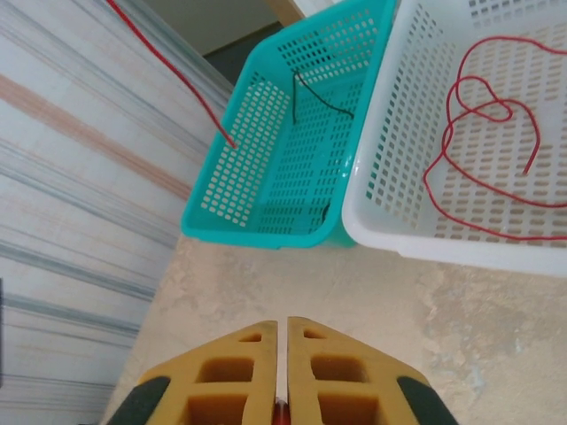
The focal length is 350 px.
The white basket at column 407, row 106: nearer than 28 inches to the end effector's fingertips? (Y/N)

Y

